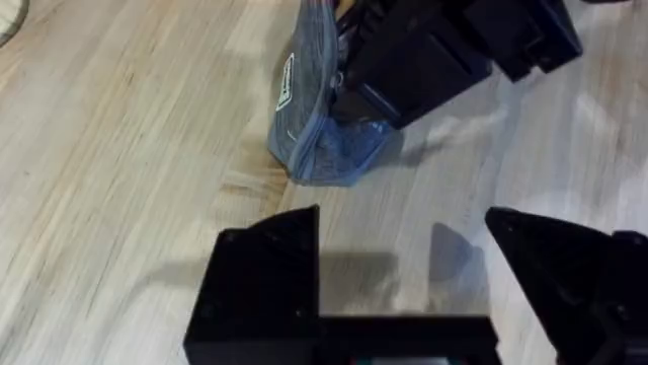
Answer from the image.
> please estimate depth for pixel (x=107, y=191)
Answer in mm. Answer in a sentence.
The range from the camera to pixel (x=107, y=191) is 268 mm.
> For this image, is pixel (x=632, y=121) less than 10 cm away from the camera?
No.
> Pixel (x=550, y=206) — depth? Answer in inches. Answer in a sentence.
Pixel (x=550, y=206) is at a depth of 11.6 in.
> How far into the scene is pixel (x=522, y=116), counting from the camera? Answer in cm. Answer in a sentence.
The distance between the lens and pixel (x=522, y=116) is 31.4 cm.
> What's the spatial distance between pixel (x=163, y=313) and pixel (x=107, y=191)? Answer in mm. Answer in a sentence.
Taking depth into account, pixel (x=163, y=313) and pixel (x=107, y=191) are 97 mm apart.
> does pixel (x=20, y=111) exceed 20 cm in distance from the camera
Yes.
